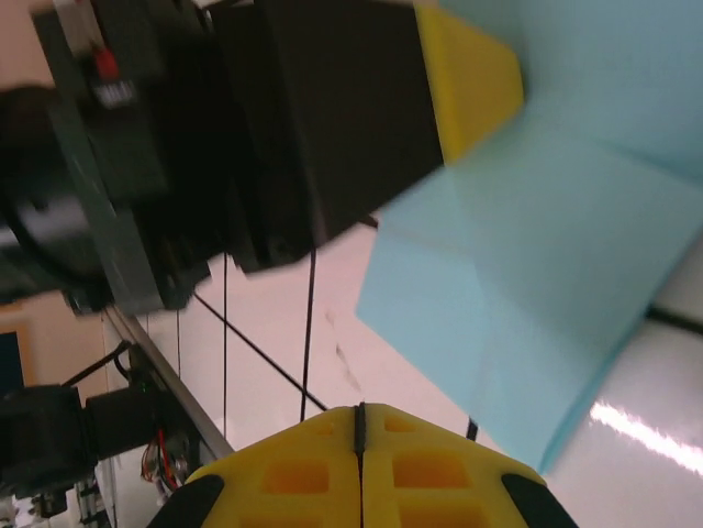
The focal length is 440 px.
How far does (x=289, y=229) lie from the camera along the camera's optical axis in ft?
0.352

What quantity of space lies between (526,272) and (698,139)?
0.166 feet

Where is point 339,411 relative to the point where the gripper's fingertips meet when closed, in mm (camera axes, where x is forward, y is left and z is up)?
(-8, 4, 6)

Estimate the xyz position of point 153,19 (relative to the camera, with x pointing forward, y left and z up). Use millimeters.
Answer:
(77, 35, 45)

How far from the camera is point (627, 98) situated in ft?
0.334

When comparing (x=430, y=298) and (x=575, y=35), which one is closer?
(x=575, y=35)

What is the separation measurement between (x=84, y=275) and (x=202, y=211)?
0.134 ft

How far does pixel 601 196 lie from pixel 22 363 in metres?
0.781

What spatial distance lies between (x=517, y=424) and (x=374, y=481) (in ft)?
0.298

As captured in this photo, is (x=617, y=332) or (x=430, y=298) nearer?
(x=617, y=332)

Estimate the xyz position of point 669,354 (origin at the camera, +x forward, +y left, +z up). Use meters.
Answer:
(0.102, -0.076, -0.020)

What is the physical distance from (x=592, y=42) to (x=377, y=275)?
0.105 m

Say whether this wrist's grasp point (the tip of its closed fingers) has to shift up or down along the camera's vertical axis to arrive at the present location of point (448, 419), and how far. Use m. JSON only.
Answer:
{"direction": "down", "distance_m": 0.021}

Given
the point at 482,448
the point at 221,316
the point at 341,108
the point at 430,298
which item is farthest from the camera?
the point at 221,316

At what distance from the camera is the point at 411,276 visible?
6.42 inches

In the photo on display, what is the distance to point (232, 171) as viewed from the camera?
103mm

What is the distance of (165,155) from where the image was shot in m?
0.079

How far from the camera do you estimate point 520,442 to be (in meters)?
0.136

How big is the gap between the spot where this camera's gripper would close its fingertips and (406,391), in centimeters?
8.3

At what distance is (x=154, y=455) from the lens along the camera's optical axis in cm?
42.0

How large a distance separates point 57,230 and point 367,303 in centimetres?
11.5

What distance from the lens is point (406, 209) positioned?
0.527 feet

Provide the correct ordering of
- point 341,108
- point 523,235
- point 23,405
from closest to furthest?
point 341,108 < point 523,235 < point 23,405

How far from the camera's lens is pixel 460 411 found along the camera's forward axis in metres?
0.153

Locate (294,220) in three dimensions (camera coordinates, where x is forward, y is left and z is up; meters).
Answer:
(0.107, 0.014, 0.012)

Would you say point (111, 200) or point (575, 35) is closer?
point (111, 200)

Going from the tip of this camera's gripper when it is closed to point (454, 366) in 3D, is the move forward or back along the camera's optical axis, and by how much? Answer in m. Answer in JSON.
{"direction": "forward", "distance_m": 0.060}
